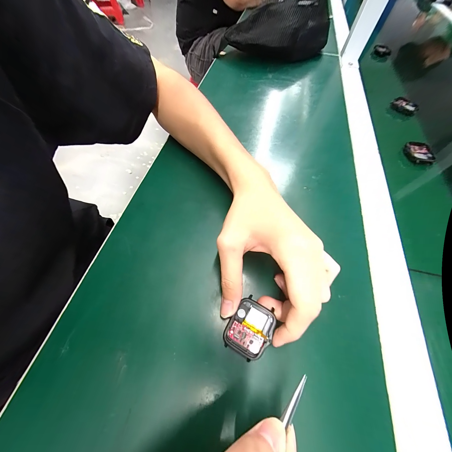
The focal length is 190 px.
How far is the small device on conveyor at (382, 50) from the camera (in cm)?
50.6
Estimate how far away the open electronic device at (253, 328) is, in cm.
17.8
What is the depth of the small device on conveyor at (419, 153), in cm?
31.5
